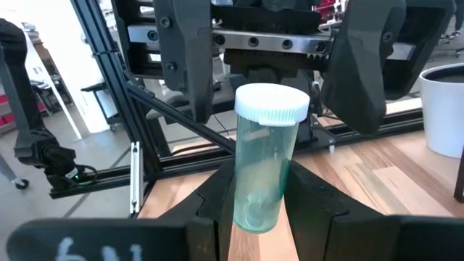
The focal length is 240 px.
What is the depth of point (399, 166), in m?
0.422
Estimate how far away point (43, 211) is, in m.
2.111
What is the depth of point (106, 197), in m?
2.085
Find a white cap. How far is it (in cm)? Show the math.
Position in the image: (272, 104)
Endpoints: (235, 102), (308, 107)
Size in the image = √((308 − 235)² + (107 − 102)²) = 73 px
Physical size ≈ 2.6 cm
Distance from the camera = focal length × physical size ÷ size in the image = 240 × 2.6 ÷ 73 = 8.5 cm
